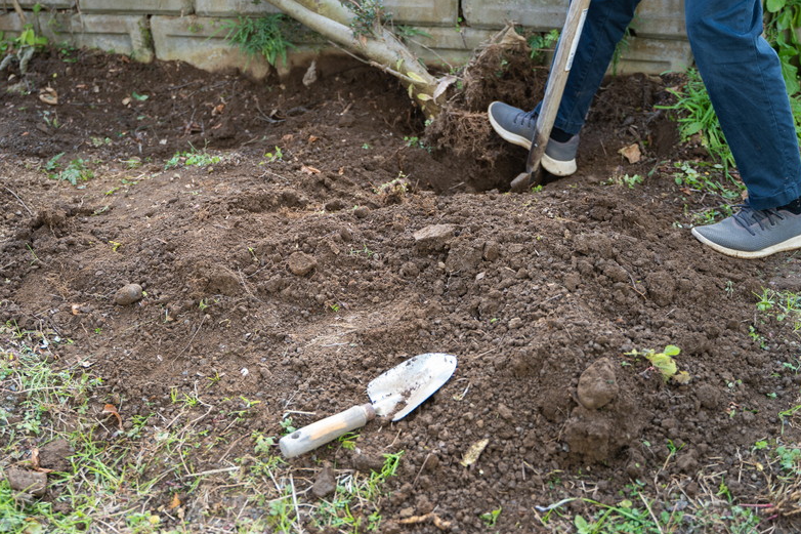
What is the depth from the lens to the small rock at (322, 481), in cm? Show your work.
Opposite edges: (329, 464), (313, 495)
True size parallel to the image plane ≈ 9.2 cm
Apparent size = √((329 − 313)² + (495 − 464)²) = 35 px
Focal length ≈ 780 px
Depth = focal length × true size ÷ apparent size = 780 × 9.2 ÷ 35 = 205.0 cm
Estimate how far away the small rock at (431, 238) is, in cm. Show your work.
Opposite edges: (412, 234), (455, 230)
True size parallel to the image plane ≈ 15.1 cm
Apparent size = √((455 − 412)² + (234 − 230)²) = 43 px
Depth = focal length × true size ÷ apparent size = 780 × 15.1 ÷ 43 = 273.9 cm
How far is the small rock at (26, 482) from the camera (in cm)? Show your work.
Opposite edges: (6, 477), (46, 485)
True size parallel to the image plane ≈ 11.0 cm
Apparent size = √((46 − 6)² + (485 − 477)²) = 41 px
Depth = focal length × true size ÷ apparent size = 780 × 11.0 ÷ 41 = 209.3 cm
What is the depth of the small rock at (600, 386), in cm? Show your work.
Opposite edges: (599, 358), (599, 408)
True size parallel to the image plane ≈ 13.3 cm
Apparent size = 408 − 358 = 50 px
Depth = focal length × true size ÷ apparent size = 780 × 13.3 ÷ 50 = 207.5 cm
